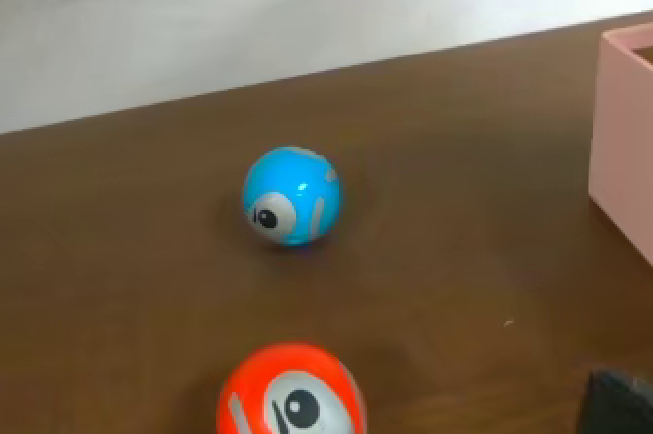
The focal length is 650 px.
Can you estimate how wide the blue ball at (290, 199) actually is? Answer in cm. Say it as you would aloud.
six centimetres
